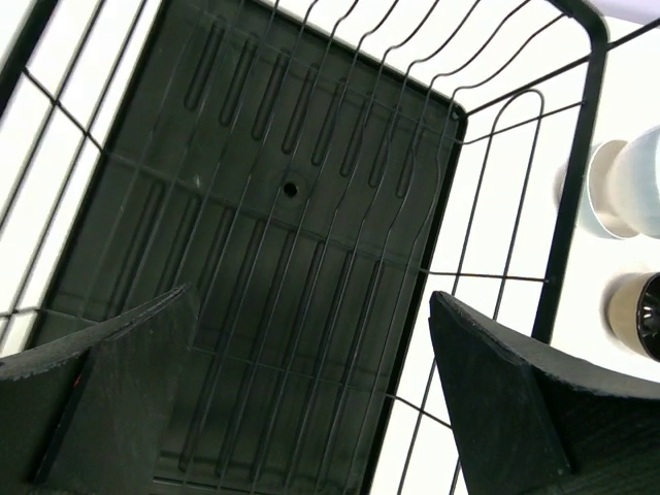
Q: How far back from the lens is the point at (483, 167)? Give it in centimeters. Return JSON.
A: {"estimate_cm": 44}
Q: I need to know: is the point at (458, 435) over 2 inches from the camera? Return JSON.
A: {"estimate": true}
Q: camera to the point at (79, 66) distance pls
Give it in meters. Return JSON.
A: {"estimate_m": 0.31}
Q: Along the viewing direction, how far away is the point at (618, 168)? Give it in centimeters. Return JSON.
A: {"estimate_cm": 43}
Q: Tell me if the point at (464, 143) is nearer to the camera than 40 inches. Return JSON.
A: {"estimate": true}
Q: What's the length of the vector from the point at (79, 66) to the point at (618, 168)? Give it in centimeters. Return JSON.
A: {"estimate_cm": 52}
